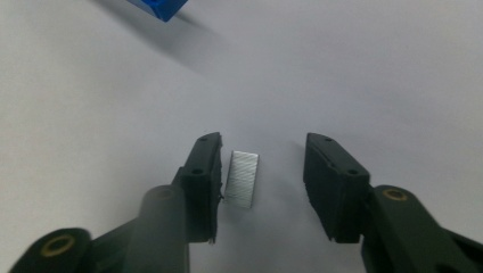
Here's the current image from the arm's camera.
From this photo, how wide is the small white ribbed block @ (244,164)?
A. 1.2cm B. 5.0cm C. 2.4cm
A
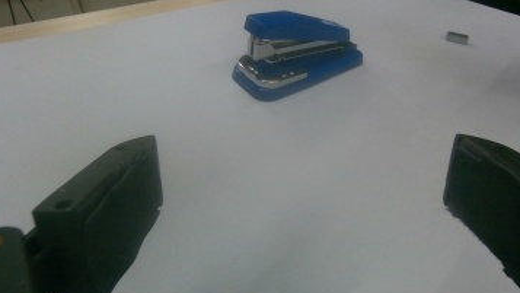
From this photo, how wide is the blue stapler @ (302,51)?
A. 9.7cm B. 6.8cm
B
